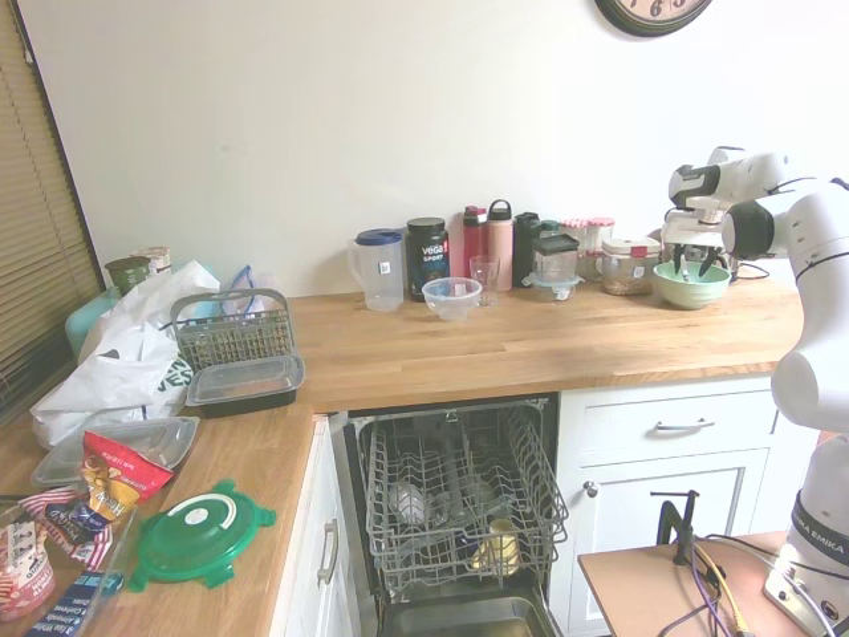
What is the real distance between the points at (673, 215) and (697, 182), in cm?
24.3
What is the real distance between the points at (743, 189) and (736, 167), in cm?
5.3
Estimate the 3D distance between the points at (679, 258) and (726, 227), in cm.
13.0
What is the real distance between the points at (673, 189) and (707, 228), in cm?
20.8
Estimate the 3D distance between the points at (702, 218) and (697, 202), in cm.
13.2
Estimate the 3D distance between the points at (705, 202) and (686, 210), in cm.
14.2
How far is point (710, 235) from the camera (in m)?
1.357
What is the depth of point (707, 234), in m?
1.356
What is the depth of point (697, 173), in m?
1.126
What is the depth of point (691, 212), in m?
1.342
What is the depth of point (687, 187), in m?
1.163
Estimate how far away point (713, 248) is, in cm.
138.2
